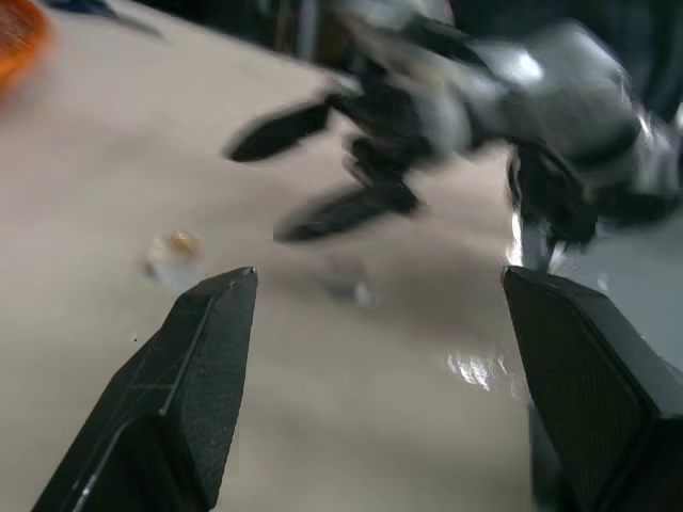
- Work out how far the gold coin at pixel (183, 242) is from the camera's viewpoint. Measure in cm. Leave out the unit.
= 31.3
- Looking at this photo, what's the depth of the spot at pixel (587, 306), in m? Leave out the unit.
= 0.072
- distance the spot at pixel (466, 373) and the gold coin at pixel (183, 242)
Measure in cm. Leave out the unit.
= 22.8
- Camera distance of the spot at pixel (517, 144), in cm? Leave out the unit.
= 27.6
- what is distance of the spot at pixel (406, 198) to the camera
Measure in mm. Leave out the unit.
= 261
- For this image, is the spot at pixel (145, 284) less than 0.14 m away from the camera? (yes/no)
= No
